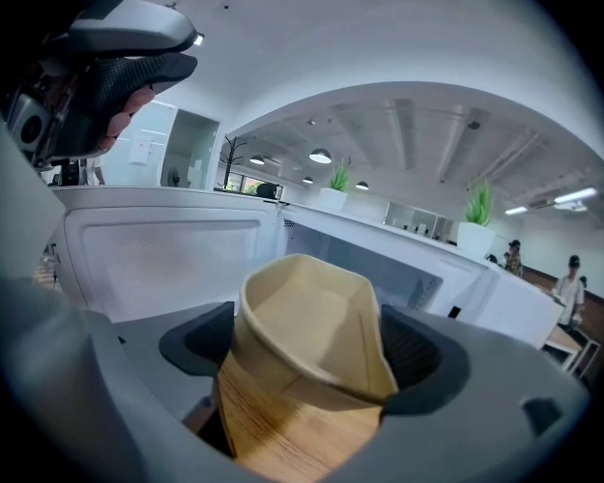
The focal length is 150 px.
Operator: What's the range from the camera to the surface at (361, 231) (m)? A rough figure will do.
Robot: About 0.2m.
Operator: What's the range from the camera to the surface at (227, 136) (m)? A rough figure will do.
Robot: About 2.5m.
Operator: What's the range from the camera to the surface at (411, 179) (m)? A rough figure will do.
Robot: About 4.9m.
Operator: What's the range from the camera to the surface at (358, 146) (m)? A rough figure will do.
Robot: About 4.3m.
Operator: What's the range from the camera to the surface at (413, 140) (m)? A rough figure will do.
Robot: About 3.0m.
